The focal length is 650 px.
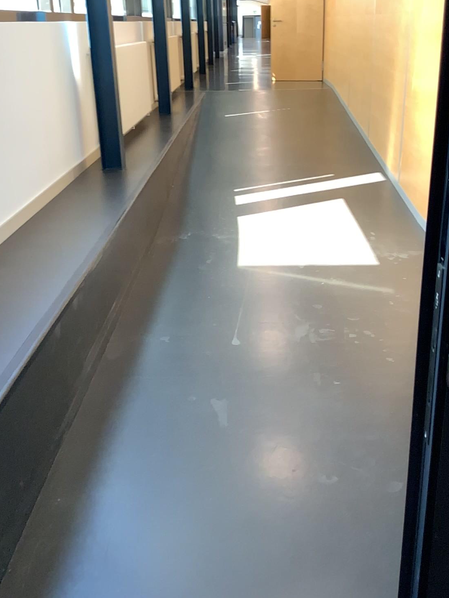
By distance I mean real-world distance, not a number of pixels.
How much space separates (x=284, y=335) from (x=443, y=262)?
2369 millimetres

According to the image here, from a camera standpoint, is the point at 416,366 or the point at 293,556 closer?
the point at 416,366

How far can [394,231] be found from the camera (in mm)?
4750

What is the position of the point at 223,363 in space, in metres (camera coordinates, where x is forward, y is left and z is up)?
(3.10, 0.01, -0.30)

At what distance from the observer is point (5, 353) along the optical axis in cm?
220

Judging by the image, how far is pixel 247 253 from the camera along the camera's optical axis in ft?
14.6

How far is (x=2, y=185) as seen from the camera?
328 cm

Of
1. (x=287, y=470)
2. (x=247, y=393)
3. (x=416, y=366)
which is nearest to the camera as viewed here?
(x=416, y=366)

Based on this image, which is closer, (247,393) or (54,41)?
(247,393)

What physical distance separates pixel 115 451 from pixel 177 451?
0.23m

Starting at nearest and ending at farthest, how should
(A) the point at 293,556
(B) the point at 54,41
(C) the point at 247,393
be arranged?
1. (A) the point at 293,556
2. (C) the point at 247,393
3. (B) the point at 54,41

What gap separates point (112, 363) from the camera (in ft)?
10.2

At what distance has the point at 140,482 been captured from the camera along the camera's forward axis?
2334 mm

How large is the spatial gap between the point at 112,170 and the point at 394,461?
3214mm

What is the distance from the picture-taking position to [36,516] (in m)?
2.19

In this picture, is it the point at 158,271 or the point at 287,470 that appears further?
the point at 158,271

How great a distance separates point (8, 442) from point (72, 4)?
3.47m

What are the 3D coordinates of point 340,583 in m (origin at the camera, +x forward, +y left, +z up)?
(1.90, -0.33, -0.81)

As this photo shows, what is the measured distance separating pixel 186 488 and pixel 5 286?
1.14 meters

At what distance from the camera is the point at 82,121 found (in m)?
4.67

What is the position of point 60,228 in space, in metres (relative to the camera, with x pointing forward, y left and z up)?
(3.53, 0.89, 0.38)

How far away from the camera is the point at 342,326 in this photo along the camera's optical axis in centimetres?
341

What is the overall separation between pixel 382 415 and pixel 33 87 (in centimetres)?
265
